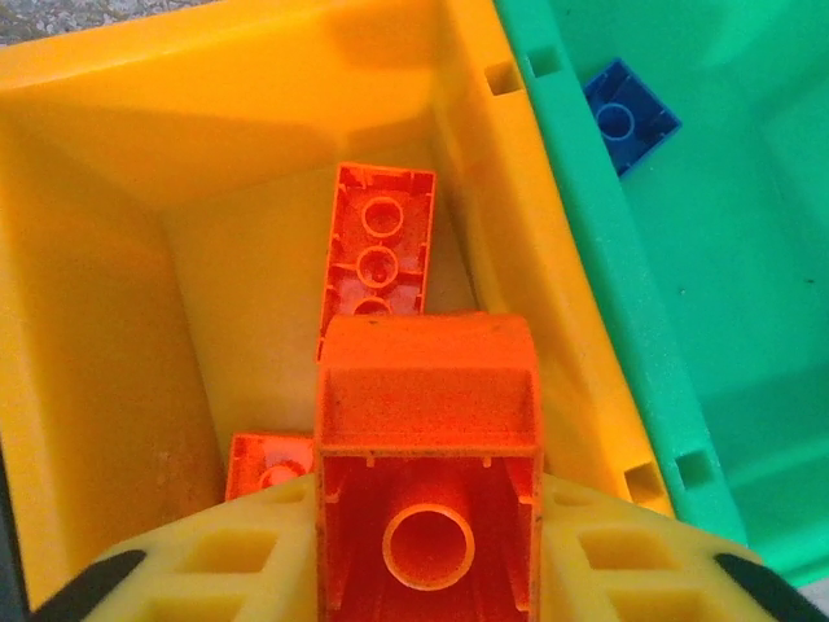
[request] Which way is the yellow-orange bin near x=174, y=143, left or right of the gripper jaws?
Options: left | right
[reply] left
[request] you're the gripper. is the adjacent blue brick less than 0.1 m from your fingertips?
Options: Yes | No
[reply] No
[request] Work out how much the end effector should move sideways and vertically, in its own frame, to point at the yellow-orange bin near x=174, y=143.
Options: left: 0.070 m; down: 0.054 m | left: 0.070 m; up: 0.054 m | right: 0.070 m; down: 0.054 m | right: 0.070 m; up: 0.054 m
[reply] left: 0.070 m; up: 0.054 m
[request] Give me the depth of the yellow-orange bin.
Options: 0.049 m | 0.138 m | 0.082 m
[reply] 0.138 m
